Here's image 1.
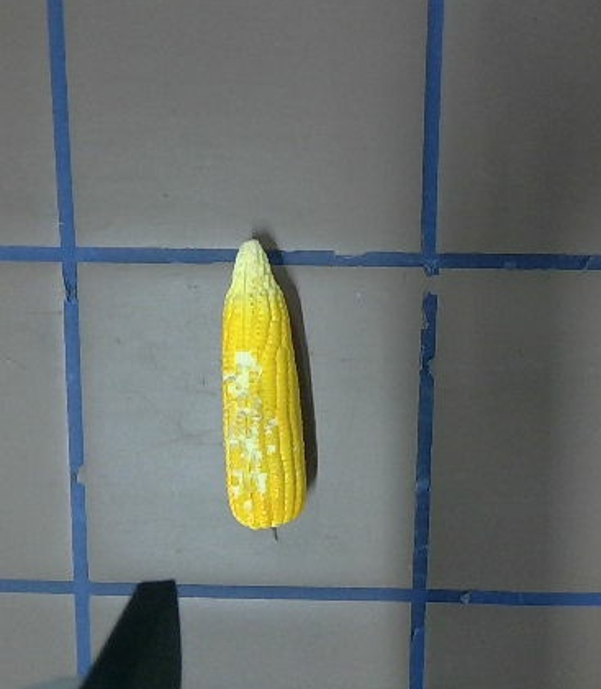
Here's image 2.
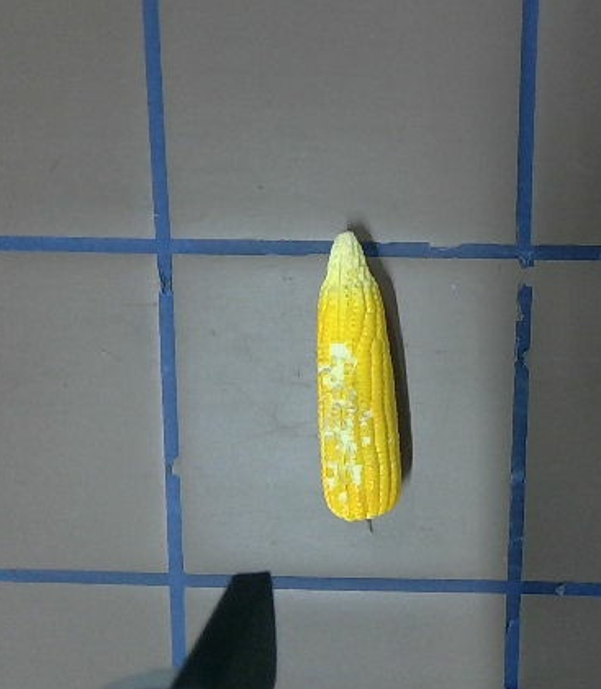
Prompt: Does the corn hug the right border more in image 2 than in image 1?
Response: Yes

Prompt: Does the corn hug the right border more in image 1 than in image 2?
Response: No

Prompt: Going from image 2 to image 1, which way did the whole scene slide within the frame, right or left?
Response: Left

